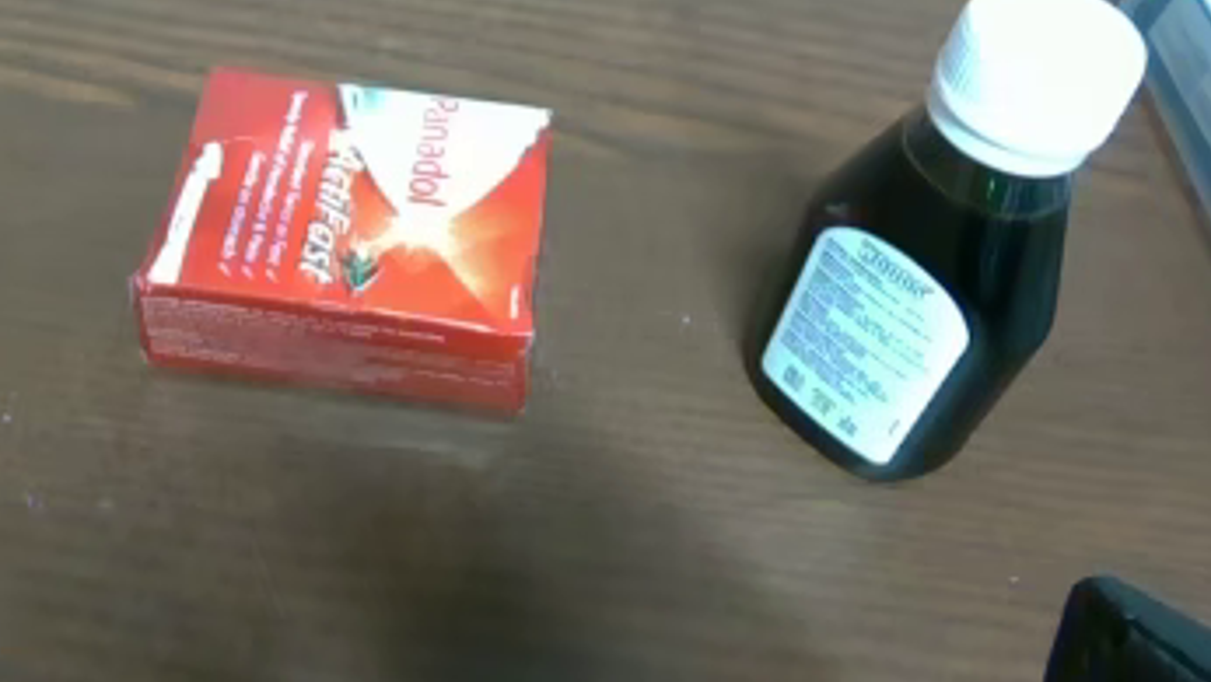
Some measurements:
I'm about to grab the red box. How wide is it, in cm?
8.0
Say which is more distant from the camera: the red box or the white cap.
red box
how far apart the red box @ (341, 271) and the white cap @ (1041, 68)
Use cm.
13.9
